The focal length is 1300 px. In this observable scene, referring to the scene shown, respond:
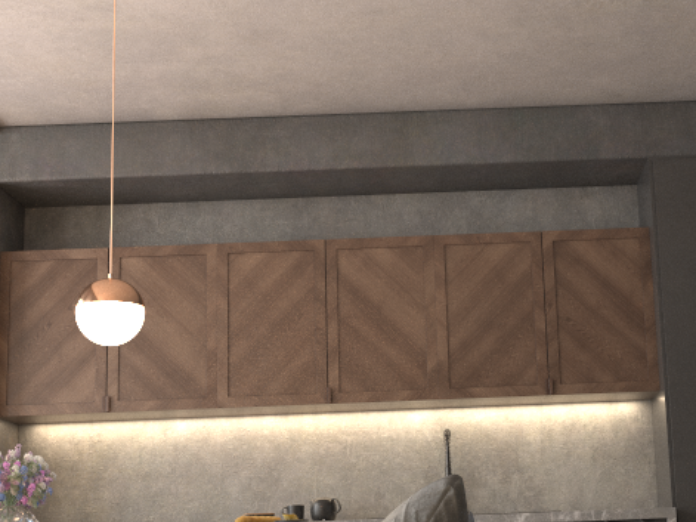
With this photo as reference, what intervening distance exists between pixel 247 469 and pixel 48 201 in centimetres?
183

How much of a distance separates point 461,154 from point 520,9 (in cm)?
126

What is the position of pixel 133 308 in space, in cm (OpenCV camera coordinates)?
(-74, 17, 465)

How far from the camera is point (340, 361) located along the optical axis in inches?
264

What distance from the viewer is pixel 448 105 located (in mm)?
6781

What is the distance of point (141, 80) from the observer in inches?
253

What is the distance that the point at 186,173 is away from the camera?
271 inches

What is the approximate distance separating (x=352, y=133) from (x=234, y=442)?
1756mm

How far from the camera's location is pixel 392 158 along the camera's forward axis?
6800mm

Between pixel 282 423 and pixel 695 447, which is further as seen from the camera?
pixel 282 423

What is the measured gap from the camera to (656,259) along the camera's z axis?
21.5 ft

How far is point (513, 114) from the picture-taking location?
680 centimetres

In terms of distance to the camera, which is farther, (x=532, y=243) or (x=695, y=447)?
(x=532, y=243)

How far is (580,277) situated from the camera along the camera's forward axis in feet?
22.0

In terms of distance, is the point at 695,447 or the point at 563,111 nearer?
the point at 695,447

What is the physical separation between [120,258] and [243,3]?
1.88 meters

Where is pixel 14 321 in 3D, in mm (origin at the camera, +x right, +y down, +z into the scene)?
(-1716, 318, 6929)

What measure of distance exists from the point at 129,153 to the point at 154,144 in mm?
137

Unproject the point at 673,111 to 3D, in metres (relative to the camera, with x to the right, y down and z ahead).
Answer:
(1.69, -0.78, 6.72)

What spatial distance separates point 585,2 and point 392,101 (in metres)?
1.42

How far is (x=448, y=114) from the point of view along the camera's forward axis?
6.83m
